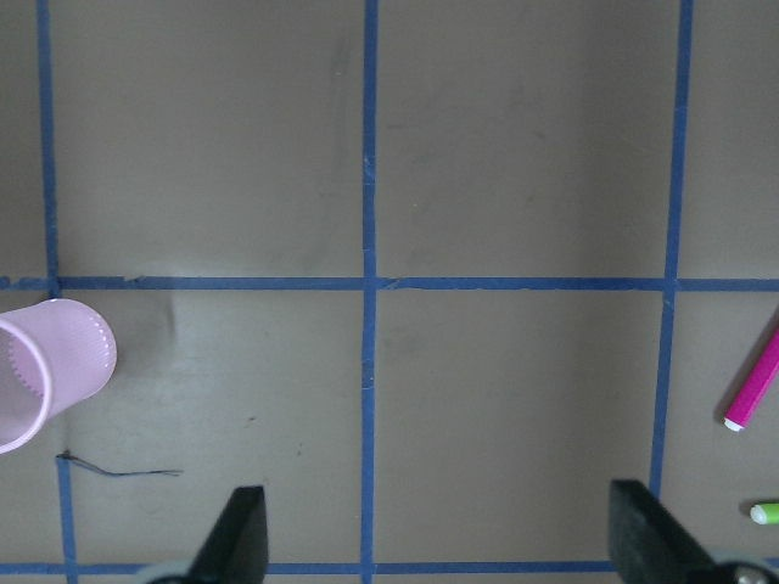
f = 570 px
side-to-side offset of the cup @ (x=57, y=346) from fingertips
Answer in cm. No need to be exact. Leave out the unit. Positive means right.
-23
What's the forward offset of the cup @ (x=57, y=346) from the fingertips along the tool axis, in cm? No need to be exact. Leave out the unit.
21
